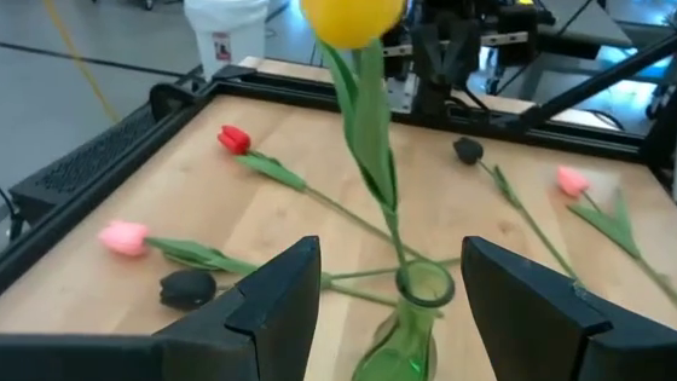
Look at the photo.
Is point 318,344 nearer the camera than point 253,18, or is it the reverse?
Point 318,344.
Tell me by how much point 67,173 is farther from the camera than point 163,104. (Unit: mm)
313 mm.
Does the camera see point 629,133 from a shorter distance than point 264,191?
Nope.
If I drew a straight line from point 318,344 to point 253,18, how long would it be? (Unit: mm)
2314 mm.
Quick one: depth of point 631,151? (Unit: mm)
609 mm.
